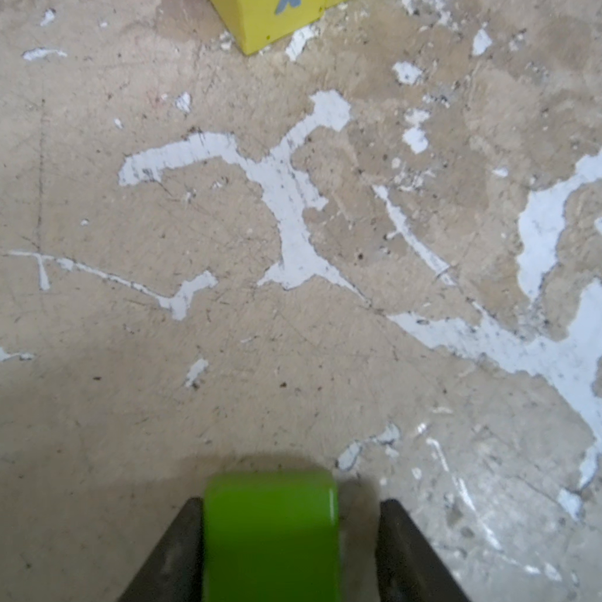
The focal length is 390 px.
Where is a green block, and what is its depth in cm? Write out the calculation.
Location: (272, 556)
Endpoints: (204, 562), (339, 559)
Apparent size = sqrt((339 - 204)^2 + (562 - 559)^2) = 135 px
Real size: about 2.8 cm
Depth = focal length * real size / apparent size = 390 * 2.8 / 135 = 8.1 cm
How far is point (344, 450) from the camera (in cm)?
10.3
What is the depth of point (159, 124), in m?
0.120
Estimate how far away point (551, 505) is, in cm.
10.0
